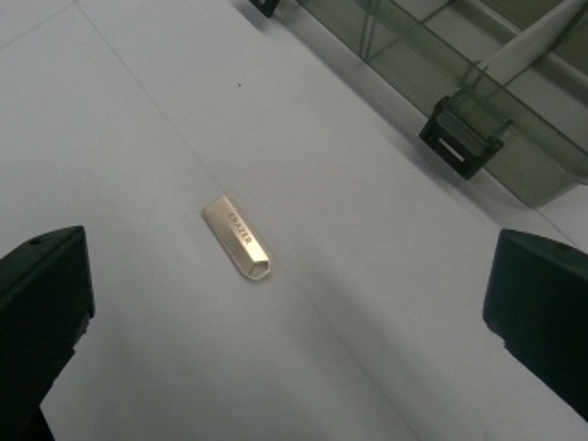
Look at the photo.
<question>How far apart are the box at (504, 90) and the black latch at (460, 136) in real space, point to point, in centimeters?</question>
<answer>2</answer>
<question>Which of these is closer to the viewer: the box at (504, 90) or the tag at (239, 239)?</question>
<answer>box</answer>
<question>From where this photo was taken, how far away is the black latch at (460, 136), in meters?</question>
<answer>0.14</answer>
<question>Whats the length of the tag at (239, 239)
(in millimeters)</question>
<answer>39</answer>
